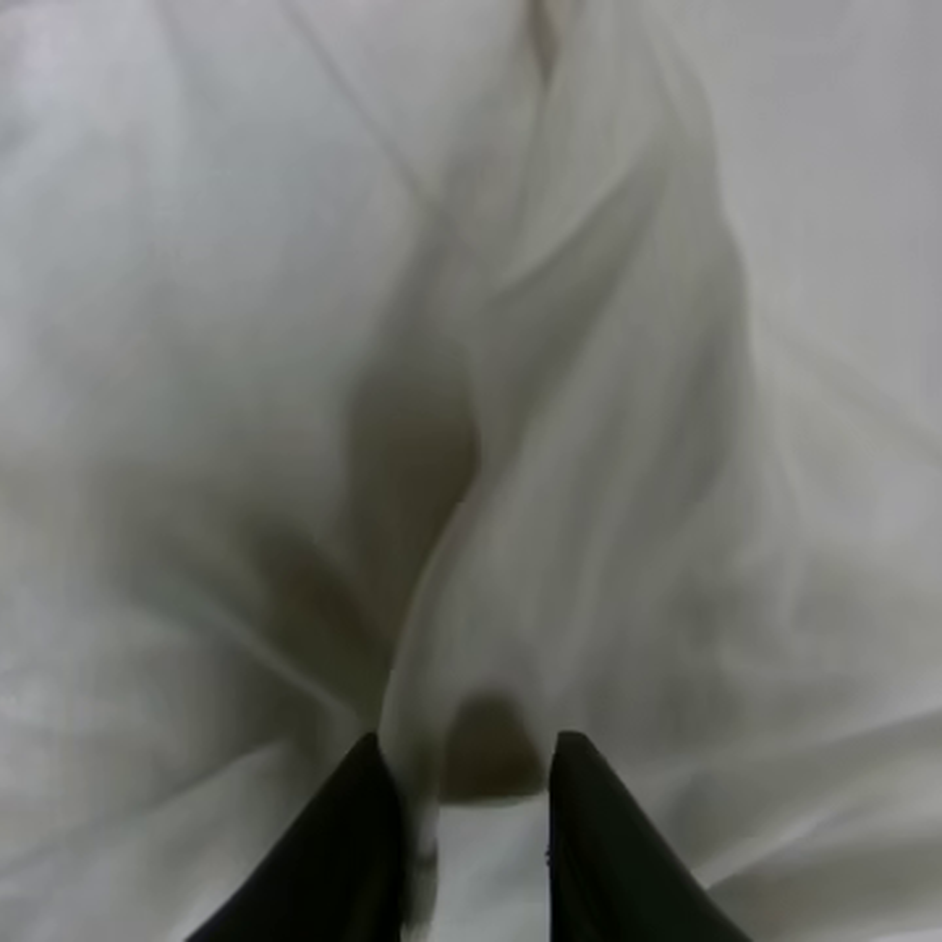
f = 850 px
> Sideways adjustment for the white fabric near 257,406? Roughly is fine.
2 cm to the left.
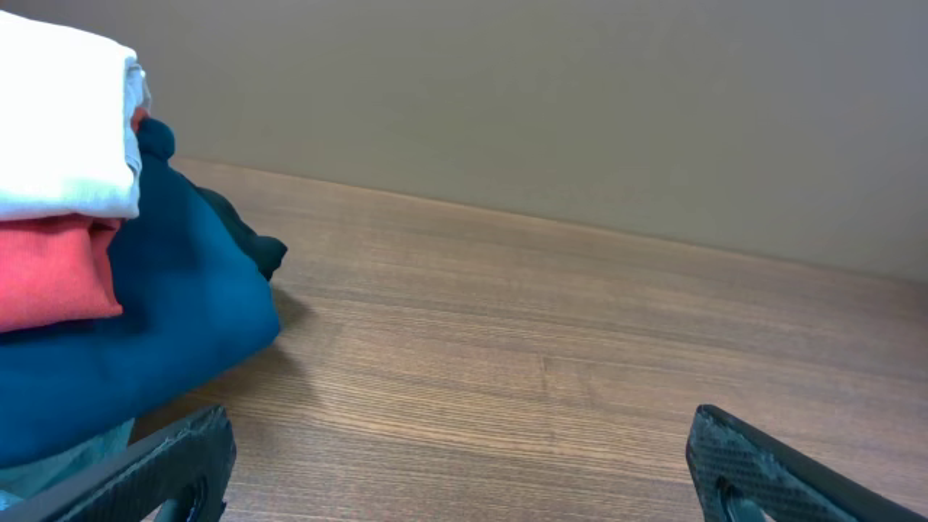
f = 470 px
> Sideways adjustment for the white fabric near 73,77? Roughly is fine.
19 cm to the left.
